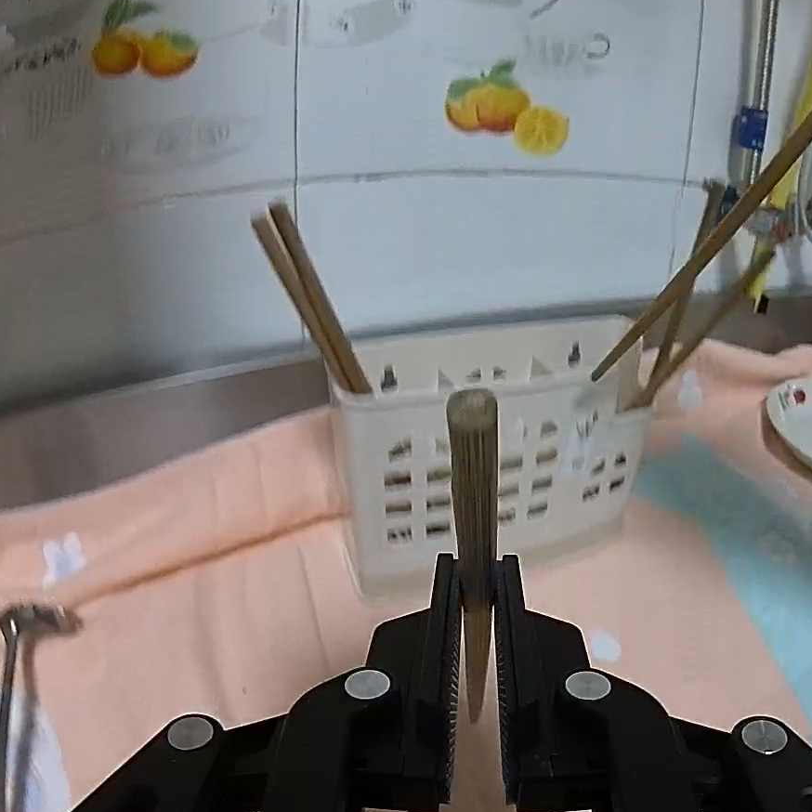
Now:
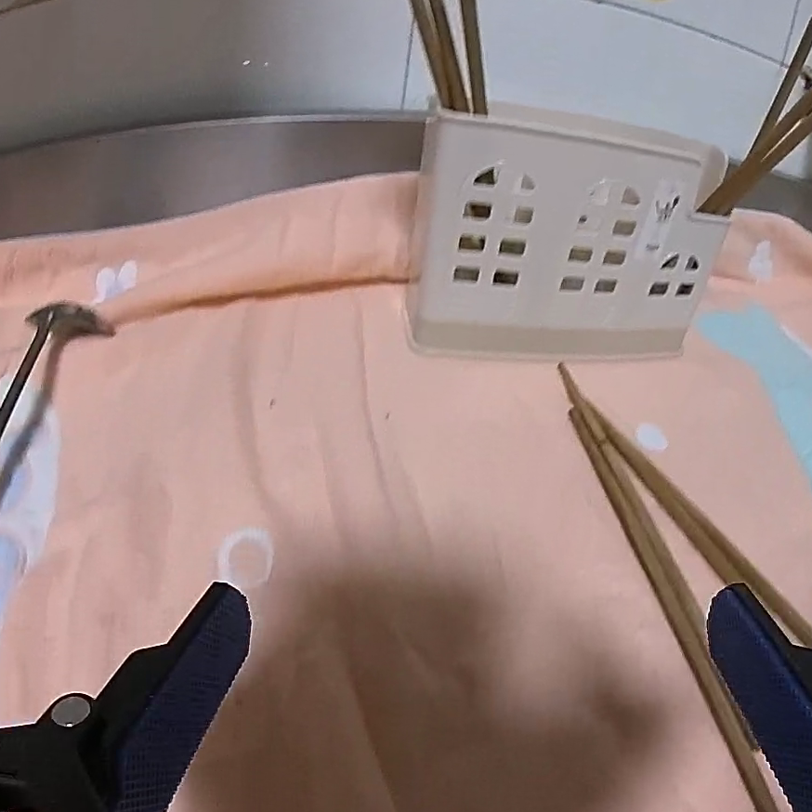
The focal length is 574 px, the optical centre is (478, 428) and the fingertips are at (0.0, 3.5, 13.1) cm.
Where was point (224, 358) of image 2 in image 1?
[186, 639]
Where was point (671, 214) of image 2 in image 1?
[591, 429]
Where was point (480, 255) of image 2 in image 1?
[409, 516]
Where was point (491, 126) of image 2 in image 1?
[393, 405]
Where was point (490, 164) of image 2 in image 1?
[400, 437]
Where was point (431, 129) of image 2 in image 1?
[334, 403]
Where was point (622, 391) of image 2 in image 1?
[570, 598]
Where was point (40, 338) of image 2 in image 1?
[11, 647]
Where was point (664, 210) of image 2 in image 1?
[584, 428]
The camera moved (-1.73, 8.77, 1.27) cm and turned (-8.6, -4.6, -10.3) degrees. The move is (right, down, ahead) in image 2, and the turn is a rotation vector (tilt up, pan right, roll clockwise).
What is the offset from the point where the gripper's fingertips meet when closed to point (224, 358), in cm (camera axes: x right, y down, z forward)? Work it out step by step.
In image 1: (186, 639)
Lens distortion: too large to triangulate
Depth by eye: about 29.8 cm
Right of the camera: about -14.3 cm
Down from the camera: about -3.9 cm
From the fingertips = (right, down, depth) - fingertips = (-14.3, -3.9, 29.8) - (0.0, 3.5, 13.1) = (-14.3, -7.4, 16.7) cm
Would closing now pinch that exact spot? no
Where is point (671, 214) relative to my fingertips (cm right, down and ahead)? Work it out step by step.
In image 1: (591, 429)
Lens distortion: too large to triangulate
Depth by eye: about 29.8 cm
Right of the camera: about 11.0 cm
Down from the camera: about -12.2 cm
From the fingertips = (right, down, depth) - fingertips = (11.0, -12.2, 29.8) - (0.0, 3.5, 13.1) = (11.0, -15.7, 16.7) cm
Would closing now pinch that exact spot? no
